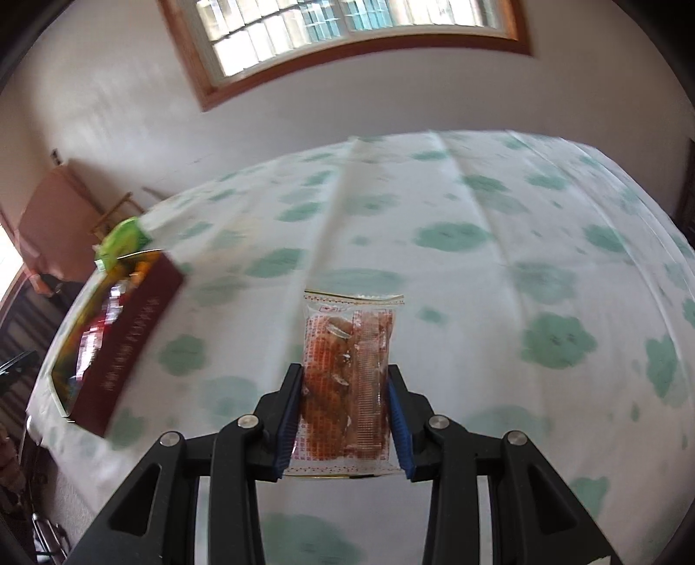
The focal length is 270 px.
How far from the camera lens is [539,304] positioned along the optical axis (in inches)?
6.17

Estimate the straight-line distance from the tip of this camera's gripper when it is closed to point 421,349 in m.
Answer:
0.06

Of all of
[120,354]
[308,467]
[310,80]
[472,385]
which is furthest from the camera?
[310,80]

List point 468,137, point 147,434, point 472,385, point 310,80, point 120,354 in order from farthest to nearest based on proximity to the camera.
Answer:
point 310,80
point 468,137
point 120,354
point 147,434
point 472,385

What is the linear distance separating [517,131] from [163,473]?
1.37 m

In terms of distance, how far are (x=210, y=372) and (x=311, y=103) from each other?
1167mm

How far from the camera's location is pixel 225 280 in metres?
0.27

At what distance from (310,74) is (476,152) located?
92.1 centimetres

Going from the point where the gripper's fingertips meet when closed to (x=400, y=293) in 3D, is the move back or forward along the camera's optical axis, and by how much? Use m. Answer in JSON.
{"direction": "forward", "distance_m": 0.069}

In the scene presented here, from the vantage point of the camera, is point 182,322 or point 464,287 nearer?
point 464,287

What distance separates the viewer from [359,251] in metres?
0.24

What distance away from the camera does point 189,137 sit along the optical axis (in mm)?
1077

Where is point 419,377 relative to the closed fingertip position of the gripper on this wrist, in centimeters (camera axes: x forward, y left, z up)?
(2.3, -4.6, -1.0)

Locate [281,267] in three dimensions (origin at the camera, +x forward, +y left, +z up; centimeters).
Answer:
(25.6, 6.0, 3.2)

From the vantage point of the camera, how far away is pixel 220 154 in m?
1.16

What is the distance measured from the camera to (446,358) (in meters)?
0.16

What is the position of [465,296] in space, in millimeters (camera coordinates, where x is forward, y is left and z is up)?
(180, -90, 3)

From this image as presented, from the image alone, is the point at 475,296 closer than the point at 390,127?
Yes

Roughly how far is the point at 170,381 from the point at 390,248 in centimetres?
23.4

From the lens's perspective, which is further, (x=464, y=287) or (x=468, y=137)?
(x=468, y=137)

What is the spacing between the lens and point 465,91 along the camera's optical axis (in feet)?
2.47

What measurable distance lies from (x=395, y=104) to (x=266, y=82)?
572mm

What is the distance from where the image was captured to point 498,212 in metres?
0.23

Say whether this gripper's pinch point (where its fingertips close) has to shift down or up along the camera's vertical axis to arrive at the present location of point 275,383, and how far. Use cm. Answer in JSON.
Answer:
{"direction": "down", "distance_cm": 2.0}

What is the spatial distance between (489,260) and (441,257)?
1.66 inches

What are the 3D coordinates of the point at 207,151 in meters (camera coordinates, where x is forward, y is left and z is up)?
(1.147, 0.728, 0.805)

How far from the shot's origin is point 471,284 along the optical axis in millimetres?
185
